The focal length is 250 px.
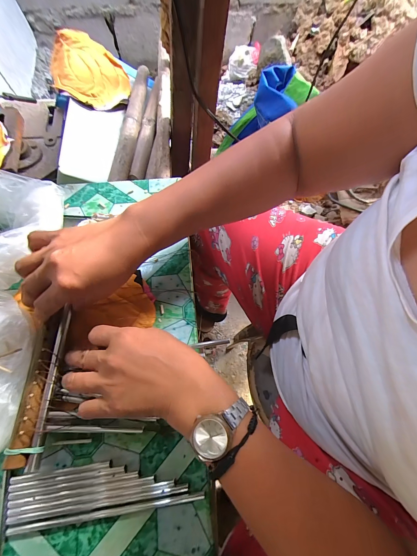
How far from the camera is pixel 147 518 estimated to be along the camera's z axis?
235 mm

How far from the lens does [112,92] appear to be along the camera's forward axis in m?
0.574

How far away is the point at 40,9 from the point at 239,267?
1.435 meters

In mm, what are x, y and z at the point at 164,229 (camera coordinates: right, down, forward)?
(-45, -50, 259)

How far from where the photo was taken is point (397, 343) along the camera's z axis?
16.2 centimetres

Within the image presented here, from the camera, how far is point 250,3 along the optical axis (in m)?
1.171

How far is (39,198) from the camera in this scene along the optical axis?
32.5cm

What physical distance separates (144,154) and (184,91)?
0.141m

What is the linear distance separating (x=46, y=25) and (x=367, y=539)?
173.2 centimetres

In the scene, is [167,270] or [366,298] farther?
[167,270]

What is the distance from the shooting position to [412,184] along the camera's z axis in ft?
0.572

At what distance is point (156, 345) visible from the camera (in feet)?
0.768

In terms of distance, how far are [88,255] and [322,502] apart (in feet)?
0.916

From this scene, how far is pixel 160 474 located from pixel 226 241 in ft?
1.121

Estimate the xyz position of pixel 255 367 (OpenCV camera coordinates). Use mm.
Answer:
(94, 180, 483)

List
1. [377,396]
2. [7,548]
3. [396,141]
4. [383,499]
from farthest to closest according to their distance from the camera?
[383,499] > [7,548] > [396,141] > [377,396]

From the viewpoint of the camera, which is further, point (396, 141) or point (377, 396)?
point (396, 141)

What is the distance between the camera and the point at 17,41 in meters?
0.948

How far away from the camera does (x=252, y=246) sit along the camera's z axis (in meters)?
0.427

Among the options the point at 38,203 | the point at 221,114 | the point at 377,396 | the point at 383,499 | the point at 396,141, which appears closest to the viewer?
the point at 377,396

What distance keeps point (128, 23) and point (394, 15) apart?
1.072 meters

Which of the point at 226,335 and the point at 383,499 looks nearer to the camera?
the point at 383,499

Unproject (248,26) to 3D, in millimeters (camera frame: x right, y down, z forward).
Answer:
(195, -1206, 1212)
